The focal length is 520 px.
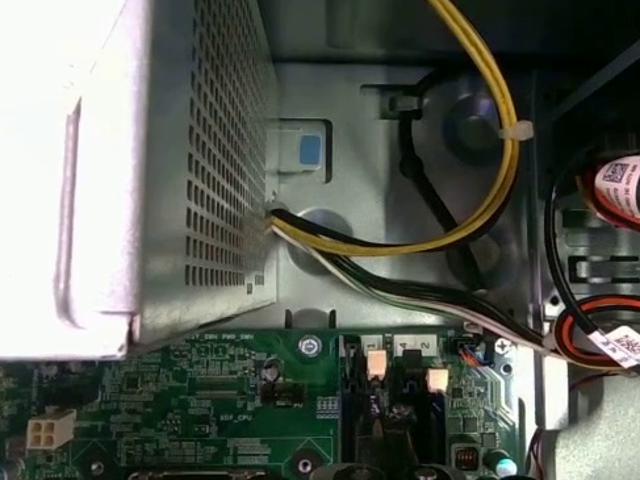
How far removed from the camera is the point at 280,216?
0.186 m

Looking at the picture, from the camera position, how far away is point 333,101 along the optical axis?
0.709 feet

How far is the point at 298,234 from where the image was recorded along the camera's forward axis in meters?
0.183

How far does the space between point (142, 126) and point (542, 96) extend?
0.192 meters

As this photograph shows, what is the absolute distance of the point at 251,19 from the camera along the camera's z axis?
0.455ft

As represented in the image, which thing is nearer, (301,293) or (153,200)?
(153,200)

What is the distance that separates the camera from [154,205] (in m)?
0.062

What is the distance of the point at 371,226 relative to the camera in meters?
0.211

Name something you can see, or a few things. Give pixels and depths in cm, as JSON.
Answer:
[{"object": "power supply box", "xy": [91, 122], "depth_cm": 5.8}]

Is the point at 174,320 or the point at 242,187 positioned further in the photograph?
the point at 242,187

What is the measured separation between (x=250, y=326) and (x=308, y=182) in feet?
0.203

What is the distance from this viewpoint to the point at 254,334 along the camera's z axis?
198 millimetres

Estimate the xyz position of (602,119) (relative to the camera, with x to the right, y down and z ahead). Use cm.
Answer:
(9.3, -4.0, 16.5)

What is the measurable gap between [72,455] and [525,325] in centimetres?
17.3

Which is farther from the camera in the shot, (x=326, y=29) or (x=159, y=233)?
(x=326, y=29)

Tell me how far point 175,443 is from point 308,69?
0.156 m

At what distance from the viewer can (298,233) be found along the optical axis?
0.183 m

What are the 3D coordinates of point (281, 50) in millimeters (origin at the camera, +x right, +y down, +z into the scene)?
(-15, -76, 208)
